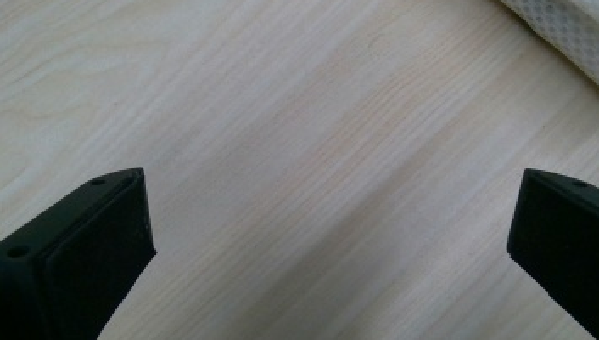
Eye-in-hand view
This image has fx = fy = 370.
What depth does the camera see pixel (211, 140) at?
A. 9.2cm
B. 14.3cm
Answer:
B. 14.3cm
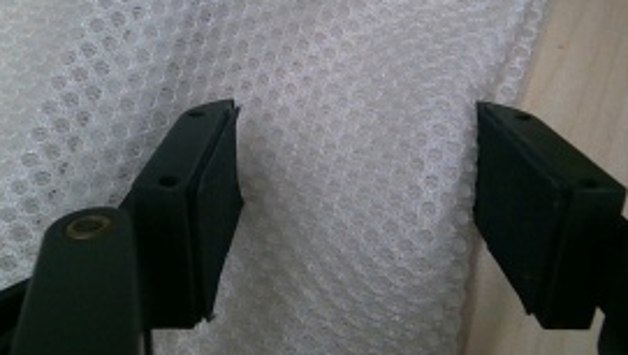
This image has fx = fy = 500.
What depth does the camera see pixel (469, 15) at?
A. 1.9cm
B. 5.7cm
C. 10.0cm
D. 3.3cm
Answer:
C. 10.0cm
